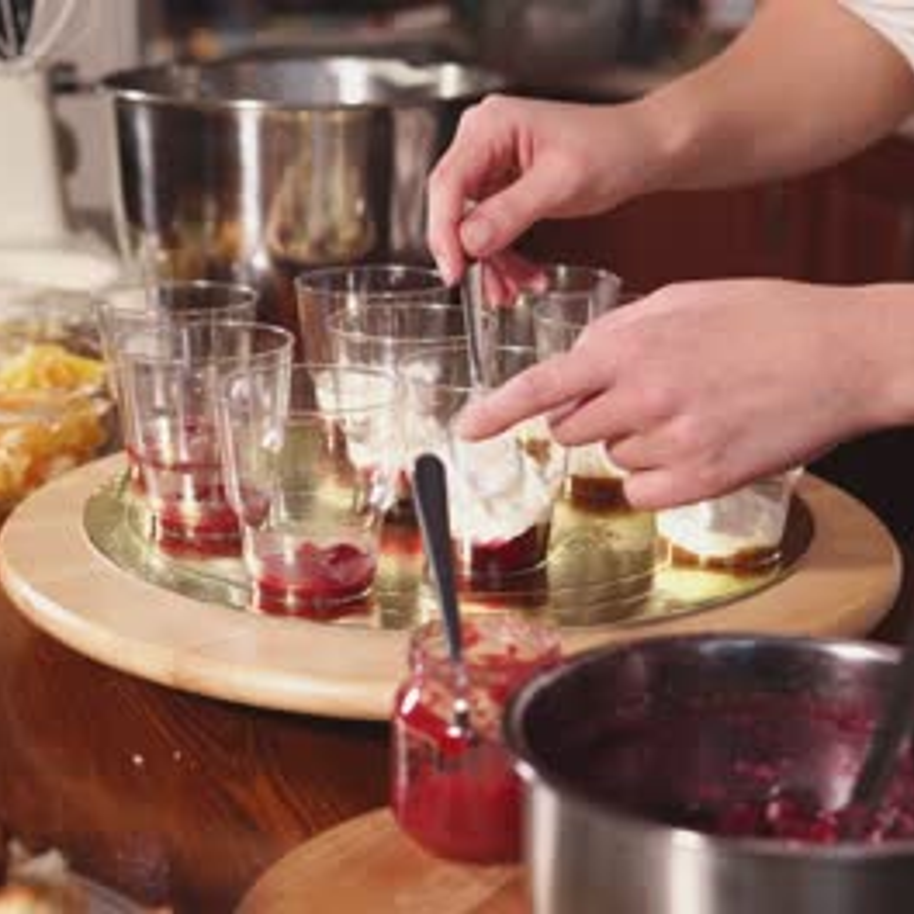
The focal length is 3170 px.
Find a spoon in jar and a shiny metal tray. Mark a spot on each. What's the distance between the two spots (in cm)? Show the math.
Spoon in jar: pixel (444, 576), depth ≈ 111.6 cm
Shiny metal tray: pixel (403, 593), depth ≈ 129.0 cm
Offset across the image ≈ 1.8 cm
Depth offset = 129.0 − 111.6 = 17.4 cm
Total distance = √(offset across the image² + depth offset²) = √(1.8² + 17.4²) = 17.5 cm
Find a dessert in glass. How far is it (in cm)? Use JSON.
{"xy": [309, 482], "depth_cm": 130.1}
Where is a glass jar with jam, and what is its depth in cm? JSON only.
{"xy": [469, 759], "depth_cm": 109.9}
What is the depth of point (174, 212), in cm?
168.7
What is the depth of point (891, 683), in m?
1.01
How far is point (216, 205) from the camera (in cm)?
166.7
